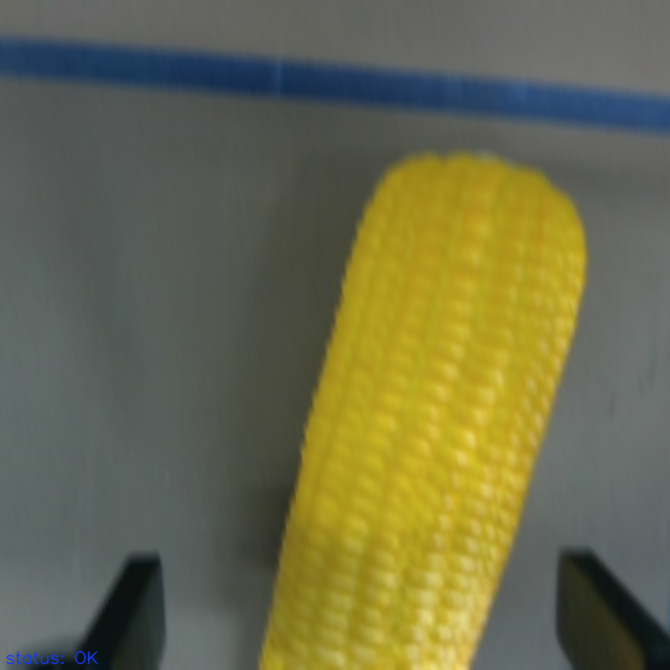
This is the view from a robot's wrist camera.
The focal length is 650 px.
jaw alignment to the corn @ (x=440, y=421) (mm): right 14 / up 45
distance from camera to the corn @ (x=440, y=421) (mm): 124
